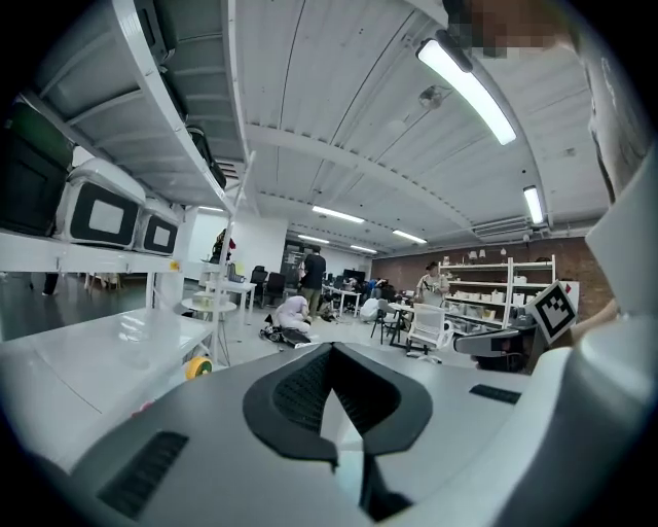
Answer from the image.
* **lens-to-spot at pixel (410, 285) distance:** 4.65 m
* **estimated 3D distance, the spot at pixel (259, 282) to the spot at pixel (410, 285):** 4.57 m
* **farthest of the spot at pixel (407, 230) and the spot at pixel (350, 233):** the spot at pixel (350, 233)
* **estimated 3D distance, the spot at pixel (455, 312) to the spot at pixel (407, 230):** 2.71 m
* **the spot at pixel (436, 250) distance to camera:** 4.25 m
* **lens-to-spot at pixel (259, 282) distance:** 3.97 m
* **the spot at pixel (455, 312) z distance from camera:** 3.28 m
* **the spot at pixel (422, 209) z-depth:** 3.11 m
